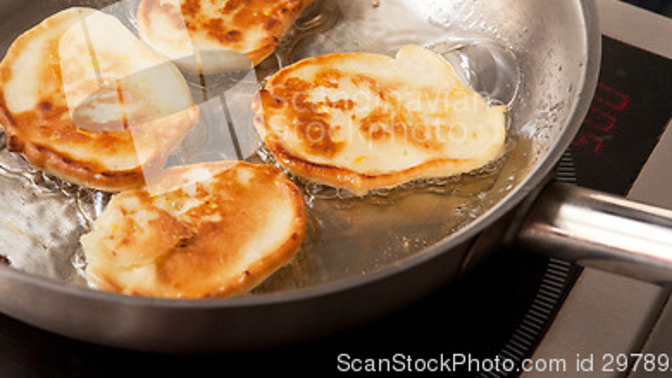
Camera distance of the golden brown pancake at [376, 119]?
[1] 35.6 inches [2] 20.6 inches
2
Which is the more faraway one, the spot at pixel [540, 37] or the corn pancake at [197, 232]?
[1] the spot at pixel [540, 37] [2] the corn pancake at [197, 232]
1
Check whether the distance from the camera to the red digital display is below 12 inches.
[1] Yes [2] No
2
